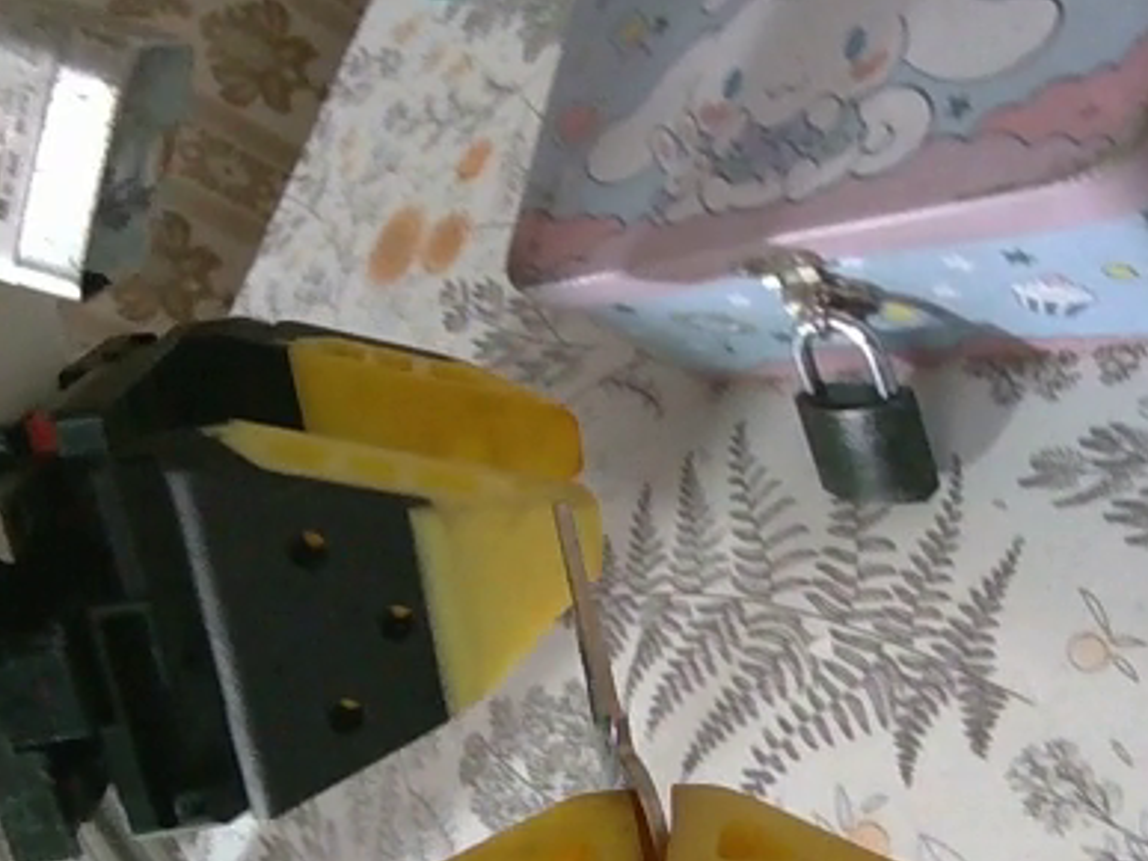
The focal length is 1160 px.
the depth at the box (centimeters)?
23.2 centimeters.

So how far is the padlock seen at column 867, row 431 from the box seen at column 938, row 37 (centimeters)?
9.0 centimeters.

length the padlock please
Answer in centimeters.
4.8 centimeters.

